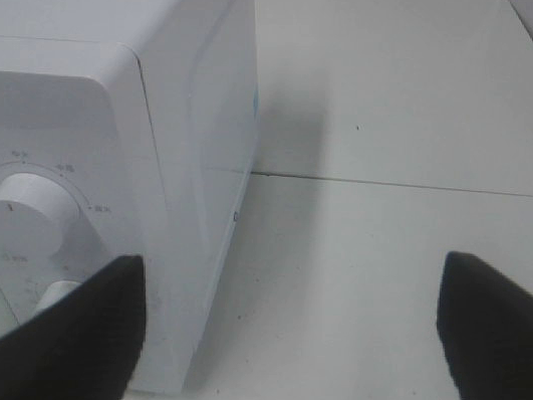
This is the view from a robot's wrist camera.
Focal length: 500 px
(1) How far ahead of your fingertips is the dial at (30, 214), counting only the way the gripper faces? [meters]
Solution: 0.096
(2) Which way is the dial at (30, 214) from the fingertips, left or right, and how far? [meters] Use signs: + is right.
Solution: -0.111
